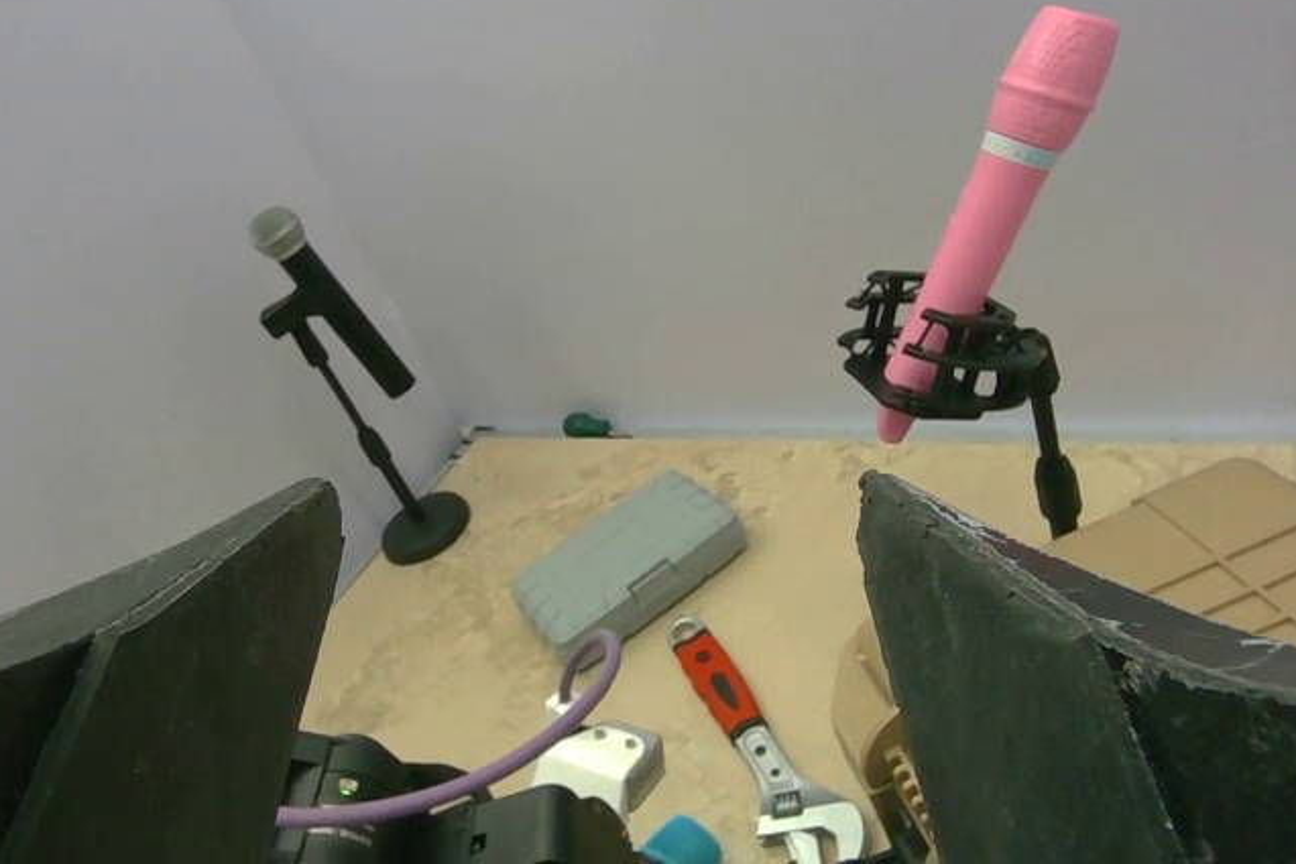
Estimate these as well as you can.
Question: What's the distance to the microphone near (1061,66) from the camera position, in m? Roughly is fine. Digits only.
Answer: 0.40

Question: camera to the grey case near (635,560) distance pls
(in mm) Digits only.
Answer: 774

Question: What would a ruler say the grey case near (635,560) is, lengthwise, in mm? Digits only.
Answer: 191

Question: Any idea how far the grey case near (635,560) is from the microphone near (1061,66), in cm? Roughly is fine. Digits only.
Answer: 51

